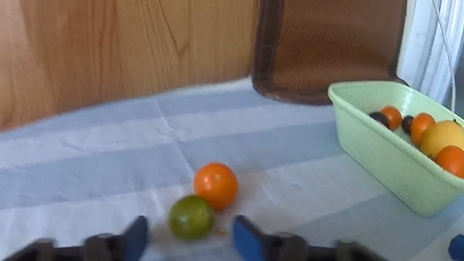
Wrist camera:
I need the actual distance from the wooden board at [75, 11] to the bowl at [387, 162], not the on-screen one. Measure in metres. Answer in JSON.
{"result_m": 0.347}
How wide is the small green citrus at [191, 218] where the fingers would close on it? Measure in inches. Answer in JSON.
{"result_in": 1.1}
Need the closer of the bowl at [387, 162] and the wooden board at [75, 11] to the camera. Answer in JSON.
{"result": "bowl"}
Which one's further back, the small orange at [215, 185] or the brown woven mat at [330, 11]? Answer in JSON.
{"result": "brown woven mat"}
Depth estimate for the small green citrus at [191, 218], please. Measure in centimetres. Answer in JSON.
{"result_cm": 15.4}
